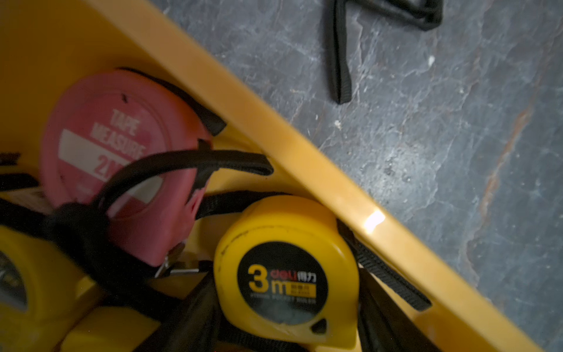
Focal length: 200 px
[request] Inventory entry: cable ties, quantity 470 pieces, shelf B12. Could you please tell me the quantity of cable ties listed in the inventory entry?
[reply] The entry lists 470 pieces.
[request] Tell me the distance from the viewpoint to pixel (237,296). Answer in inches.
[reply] Roughly 3.0 in.
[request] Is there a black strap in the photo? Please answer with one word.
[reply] Yes
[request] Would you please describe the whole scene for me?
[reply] A yellow container holds several tape measures, including a pink one and yellow ones, along with black straps. Outside the container is a mottled grey surface with a black strap lying near the top of the photo.
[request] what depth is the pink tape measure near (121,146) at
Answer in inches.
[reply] Roughly 2.7 in from the viewpoint.
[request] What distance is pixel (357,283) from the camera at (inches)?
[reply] The camera is 2.8 in from pixel (357,283).
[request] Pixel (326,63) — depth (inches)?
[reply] 3.7 in.
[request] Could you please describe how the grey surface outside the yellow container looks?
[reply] It has a mottled, stone-like look with pale specks and a faint brownish streak.
